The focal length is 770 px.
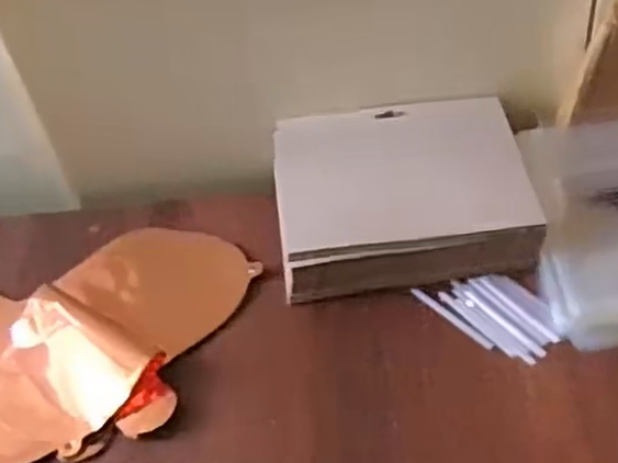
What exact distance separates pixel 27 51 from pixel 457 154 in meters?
0.344

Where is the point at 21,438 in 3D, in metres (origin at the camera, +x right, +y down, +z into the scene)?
(-0.187, 0.138, 0.529)

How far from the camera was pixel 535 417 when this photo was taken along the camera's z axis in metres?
0.487

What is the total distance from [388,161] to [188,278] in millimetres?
181

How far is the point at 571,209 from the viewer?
2.058ft

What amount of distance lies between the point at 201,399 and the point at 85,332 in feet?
0.340

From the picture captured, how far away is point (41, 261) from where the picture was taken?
65.1 cm

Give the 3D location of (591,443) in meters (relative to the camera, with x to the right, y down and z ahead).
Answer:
(0.181, 0.136, 0.466)

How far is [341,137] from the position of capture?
0.656 meters

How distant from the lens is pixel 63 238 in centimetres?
66.9

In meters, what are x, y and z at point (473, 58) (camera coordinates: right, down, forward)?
(0.164, -0.170, 0.760)

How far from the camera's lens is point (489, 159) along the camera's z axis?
0.599m

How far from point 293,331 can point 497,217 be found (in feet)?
0.572

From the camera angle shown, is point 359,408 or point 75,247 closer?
point 359,408

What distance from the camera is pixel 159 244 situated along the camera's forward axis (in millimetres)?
645

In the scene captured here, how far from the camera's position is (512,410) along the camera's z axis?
0.496 meters

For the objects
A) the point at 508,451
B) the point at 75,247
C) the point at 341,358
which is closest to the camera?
the point at 508,451

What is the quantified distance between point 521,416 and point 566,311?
92 mm

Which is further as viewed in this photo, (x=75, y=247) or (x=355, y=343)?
(x=75, y=247)

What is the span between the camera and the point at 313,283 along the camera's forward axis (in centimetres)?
57.2

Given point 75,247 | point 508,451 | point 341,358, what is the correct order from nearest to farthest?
1. point 508,451
2. point 341,358
3. point 75,247

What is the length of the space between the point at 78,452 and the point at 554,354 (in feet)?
1.072
